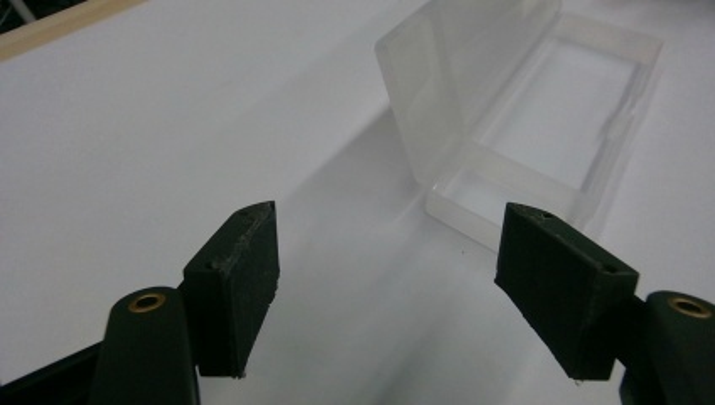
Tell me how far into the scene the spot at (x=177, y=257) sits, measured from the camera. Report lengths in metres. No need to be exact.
Roughly 0.18 m.
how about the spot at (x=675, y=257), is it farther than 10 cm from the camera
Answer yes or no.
Yes
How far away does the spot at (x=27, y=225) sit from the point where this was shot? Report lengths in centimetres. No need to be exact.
Estimated at 20 cm.
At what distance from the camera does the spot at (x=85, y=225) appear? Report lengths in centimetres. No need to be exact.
I'd say 19 cm.
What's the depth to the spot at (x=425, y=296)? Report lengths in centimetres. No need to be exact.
Maybe 17 cm.
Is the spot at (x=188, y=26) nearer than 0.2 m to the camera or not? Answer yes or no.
No
